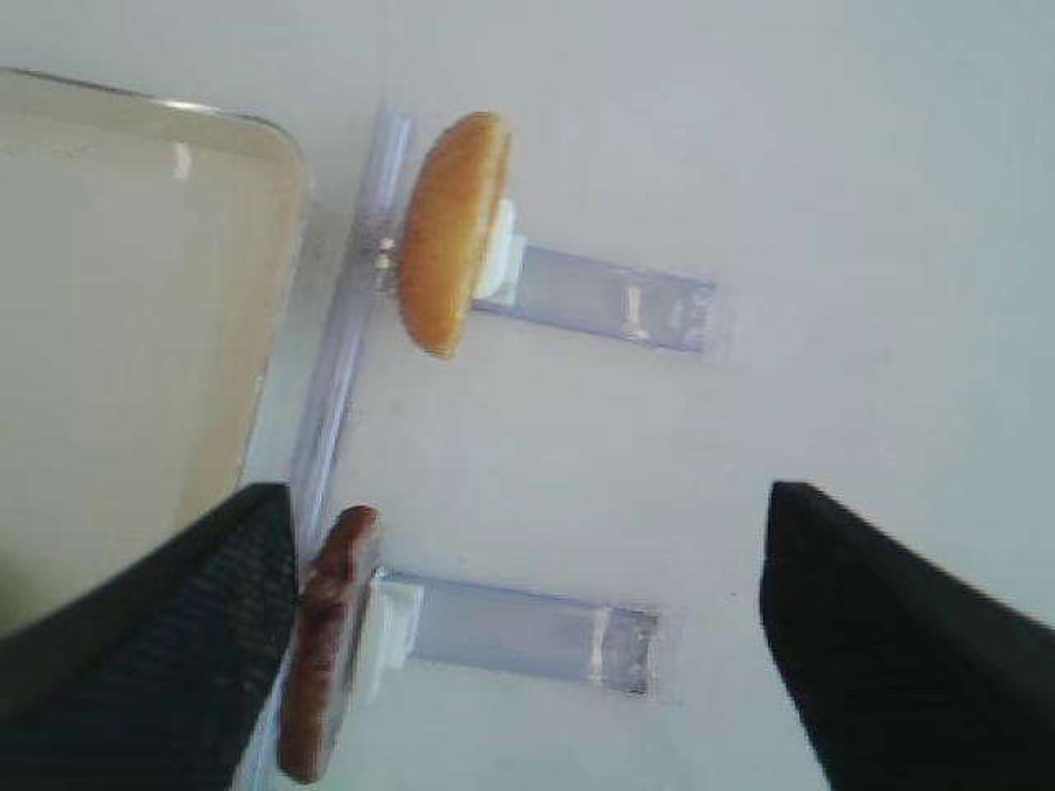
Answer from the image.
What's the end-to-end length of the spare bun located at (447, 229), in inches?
3.4 inches
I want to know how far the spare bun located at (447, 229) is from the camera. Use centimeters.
26.3 centimeters
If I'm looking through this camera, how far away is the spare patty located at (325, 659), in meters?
0.250 meters
